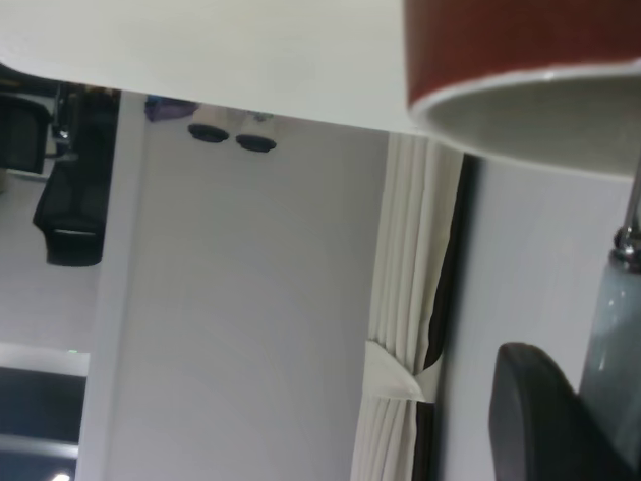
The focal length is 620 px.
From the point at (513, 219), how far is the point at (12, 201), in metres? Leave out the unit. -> 4.61
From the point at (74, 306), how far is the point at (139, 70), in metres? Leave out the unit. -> 4.53
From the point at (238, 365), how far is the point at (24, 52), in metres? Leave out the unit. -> 1.20
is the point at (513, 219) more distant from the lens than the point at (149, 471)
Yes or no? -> no
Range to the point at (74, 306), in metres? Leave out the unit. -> 4.68
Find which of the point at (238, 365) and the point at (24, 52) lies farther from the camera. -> point at (238, 365)
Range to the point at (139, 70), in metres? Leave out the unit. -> 0.52
